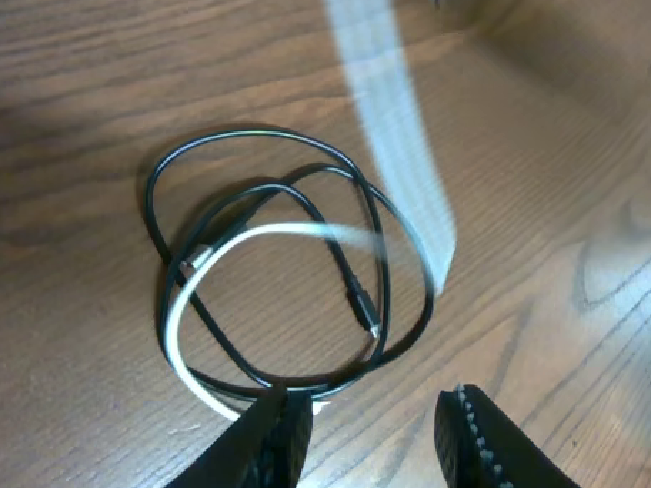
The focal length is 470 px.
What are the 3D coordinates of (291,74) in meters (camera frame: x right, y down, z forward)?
(-0.020, -0.103, 0.286)

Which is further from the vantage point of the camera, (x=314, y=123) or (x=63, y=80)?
(x=314, y=123)

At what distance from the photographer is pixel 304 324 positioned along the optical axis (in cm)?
25.5

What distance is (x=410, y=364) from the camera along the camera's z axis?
10.71 inches

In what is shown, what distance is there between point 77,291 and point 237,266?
7.2 centimetres

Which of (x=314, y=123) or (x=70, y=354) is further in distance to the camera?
(x=314, y=123)

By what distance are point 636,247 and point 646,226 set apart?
0.095ft

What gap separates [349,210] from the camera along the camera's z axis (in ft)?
0.917

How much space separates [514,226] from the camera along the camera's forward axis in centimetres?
32.7

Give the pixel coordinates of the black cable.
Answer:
(360,298)

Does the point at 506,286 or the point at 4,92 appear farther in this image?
the point at 506,286

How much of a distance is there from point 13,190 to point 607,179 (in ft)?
1.370

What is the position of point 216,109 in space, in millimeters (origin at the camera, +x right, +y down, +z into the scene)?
(-59, -74, 263)

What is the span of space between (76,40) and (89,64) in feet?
0.045

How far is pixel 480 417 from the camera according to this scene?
76 millimetres

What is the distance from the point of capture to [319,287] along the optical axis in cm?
26.2

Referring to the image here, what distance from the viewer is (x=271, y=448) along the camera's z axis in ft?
0.252

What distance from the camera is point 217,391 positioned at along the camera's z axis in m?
0.231
